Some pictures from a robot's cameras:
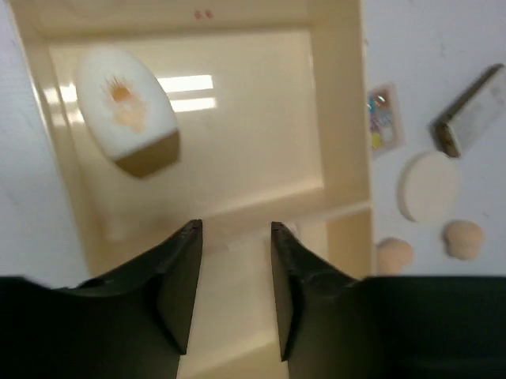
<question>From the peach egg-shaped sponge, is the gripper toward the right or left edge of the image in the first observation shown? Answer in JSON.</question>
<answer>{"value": "left"}</answer>
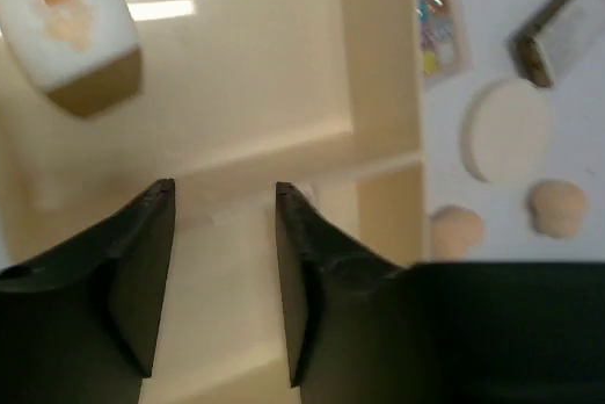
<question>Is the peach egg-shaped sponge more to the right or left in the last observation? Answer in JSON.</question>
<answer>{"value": "right"}</answer>
